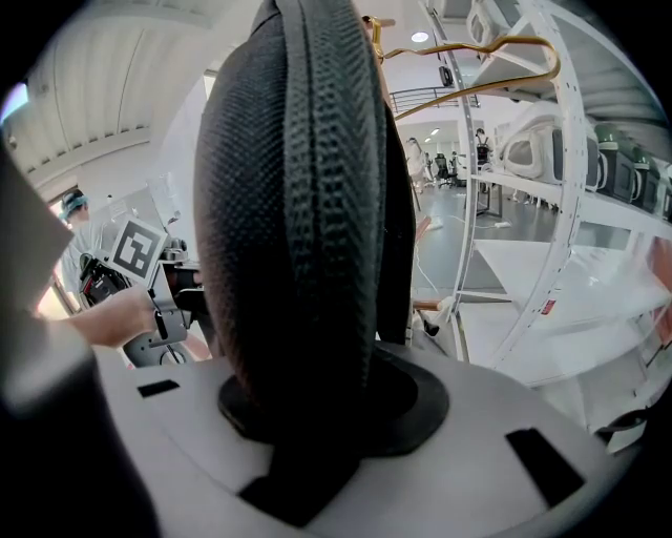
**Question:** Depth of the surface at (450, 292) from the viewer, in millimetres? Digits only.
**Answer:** 942

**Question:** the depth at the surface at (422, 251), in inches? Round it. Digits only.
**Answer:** 57

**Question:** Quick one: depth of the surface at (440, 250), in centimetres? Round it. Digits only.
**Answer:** 137

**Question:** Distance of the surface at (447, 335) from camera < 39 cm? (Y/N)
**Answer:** N

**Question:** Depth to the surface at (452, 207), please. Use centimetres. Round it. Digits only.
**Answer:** 229

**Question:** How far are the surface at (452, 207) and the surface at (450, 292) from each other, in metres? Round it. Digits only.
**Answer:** 2.15

